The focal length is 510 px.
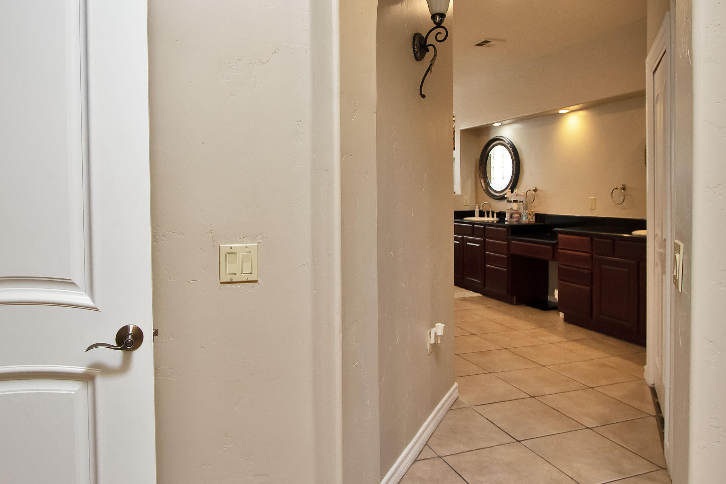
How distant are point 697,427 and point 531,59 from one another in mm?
5096

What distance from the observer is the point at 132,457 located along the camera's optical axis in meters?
1.27

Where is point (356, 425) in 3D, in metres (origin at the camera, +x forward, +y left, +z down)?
(1.60, 0.03, 0.56)

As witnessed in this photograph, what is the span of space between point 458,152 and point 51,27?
21.7 feet

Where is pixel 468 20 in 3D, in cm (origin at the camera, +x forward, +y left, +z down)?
(417, -87, -186)

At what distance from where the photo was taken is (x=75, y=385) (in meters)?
1.21

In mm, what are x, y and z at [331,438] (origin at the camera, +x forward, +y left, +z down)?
(1525, 97, 569)

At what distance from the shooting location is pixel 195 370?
1420mm

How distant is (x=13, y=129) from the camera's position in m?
1.11

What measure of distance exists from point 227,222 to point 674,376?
1.19 meters

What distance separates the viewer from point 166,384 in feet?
4.60

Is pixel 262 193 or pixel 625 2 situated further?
pixel 625 2

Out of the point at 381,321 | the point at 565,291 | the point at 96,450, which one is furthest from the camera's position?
the point at 565,291

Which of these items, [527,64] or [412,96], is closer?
[412,96]

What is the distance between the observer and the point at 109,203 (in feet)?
3.89

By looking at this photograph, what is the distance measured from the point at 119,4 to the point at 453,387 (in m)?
2.70

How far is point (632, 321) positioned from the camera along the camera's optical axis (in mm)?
4234

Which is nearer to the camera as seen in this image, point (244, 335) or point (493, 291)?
point (244, 335)

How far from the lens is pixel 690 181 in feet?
3.45

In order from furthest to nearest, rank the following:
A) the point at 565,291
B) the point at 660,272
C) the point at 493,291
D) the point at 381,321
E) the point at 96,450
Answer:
the point at 493,291 → the point at 565,291 → the point at 660,272 → the point at 381,321 → the point at 96,450

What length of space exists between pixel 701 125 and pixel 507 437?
6.92 feet

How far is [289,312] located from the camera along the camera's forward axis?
58.8 inches

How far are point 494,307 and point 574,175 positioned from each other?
168 cm
